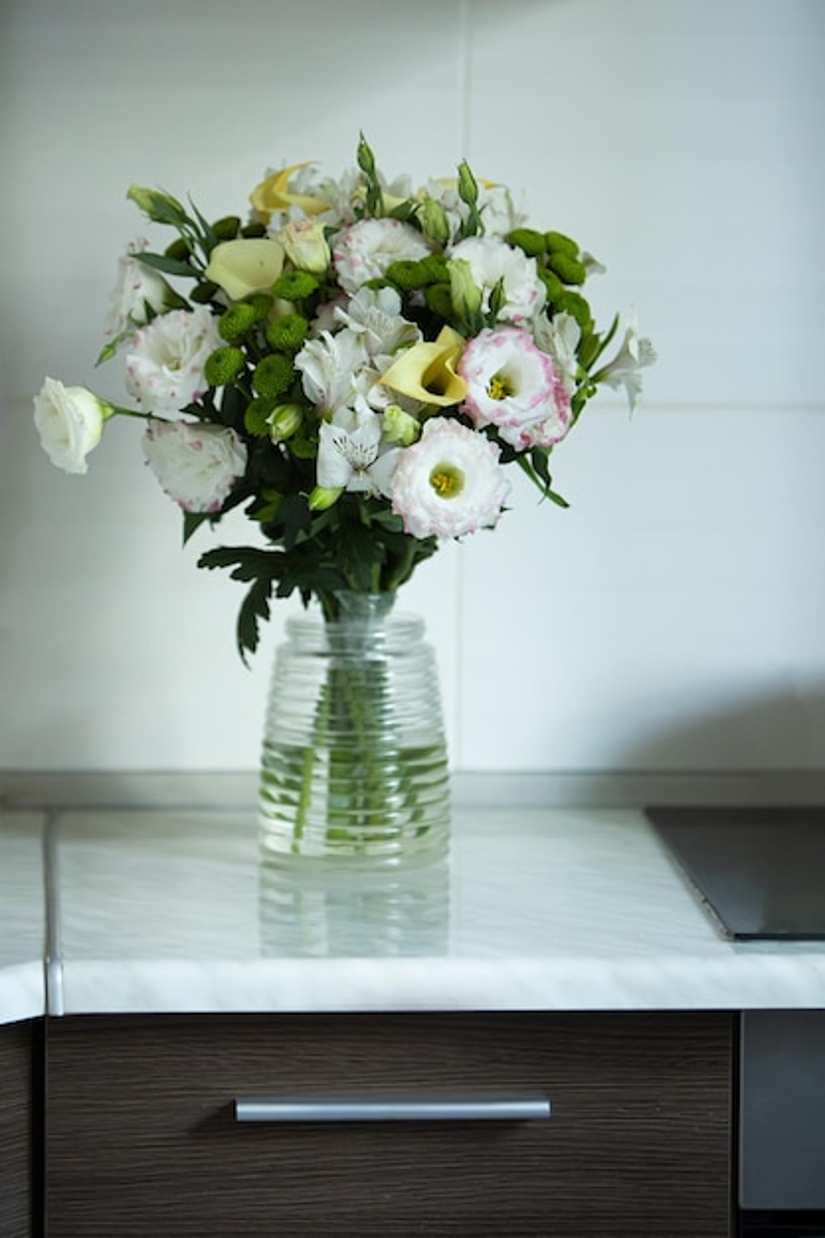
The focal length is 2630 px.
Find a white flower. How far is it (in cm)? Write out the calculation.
Position in the image: (515, 388)
Edges: (477, 337), (552, 443)
Size in the image = sqrt((552 - 477)^2 + (443 - 337)^2) = 130 px
Actual size ≈ 8.2 cm
Depth = focal length * actual size / size in the image = 2630 * 8.2 / 130 = 165.9 cm
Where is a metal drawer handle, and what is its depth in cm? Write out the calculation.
Position in the image: (390, 1108)
Edges: (236, 1112), (549, 1108)
Size in the image = sqrt((549 - 236)^2 + (1112 - 1108)^2) = 313 px
Actual size ≈ 19.1 cm
Depth = focal length * actual size / size in the image = 2630 * 19.1 / 313 = 160.5 cm
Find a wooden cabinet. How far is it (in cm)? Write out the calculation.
Position in the image: (390, 1173)
Edges: (46, 1132), (729, 1126)
Size in the image = sqrt((729 - 46)^2 + (1132 - 1126)^2) = 683 px
Actual size ≈ 42.1 cm
Depth = focal length * actual size / size in the image = 2630 * 42.1 / 683 = 162.1 cm
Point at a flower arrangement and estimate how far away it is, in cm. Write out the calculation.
Position in the image: (345, 370)
Edges: (42, 430), (647, 341)
Size in the image = sqrt((647 - 42)^2 + (430 - 341)^2) = 612 px
Actual size ≈ 39.6 cm
Depth = focal length * actual size / size in the image = 2630 * 39.6 / 612 = 170.2 cm
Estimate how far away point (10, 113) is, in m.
1.97
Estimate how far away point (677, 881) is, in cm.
180.7
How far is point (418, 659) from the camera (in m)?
1.83
